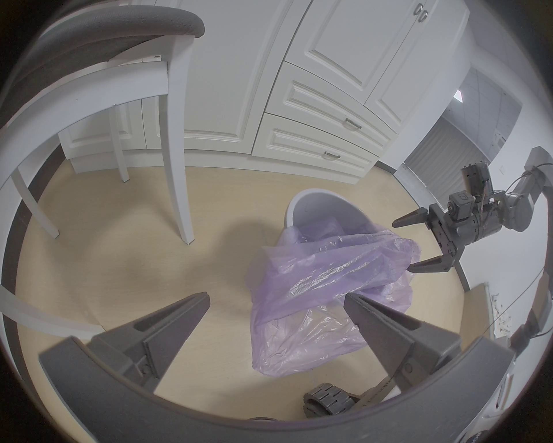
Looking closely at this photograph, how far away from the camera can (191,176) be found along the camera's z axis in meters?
0.511

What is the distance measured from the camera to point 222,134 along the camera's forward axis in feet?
1.536

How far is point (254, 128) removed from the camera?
48.5 cm

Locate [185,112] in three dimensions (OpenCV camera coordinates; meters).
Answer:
(-0.285, -0.344, 0.358)

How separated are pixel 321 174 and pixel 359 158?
24.9 cm

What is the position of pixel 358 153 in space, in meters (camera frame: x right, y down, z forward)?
(0.455, -0.379, 0.717)

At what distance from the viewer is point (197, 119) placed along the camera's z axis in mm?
394

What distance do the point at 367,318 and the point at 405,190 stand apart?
258.5 centimetres

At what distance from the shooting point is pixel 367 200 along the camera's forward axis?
935 millimetres

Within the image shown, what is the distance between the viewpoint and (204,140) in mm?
458

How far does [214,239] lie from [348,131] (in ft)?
2.346

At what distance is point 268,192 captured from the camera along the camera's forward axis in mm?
607

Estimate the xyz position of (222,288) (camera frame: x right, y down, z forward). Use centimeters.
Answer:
(-13.1, 16.3, 33.8)

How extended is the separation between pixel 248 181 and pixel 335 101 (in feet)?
1.558

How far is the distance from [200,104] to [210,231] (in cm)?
39.6

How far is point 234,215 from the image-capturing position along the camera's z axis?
0.481 m

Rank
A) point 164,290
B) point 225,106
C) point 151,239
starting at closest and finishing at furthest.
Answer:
point 164,290
point 151,239
point 225,106

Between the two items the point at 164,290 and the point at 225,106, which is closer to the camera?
the point at 164,290

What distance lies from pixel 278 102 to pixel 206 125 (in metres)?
0.253

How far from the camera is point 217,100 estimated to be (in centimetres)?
36.6

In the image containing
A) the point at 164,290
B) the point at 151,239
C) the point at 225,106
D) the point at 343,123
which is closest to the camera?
the point at 164,290

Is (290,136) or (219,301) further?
(290,136)

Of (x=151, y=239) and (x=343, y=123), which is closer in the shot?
(x=151, y=239)
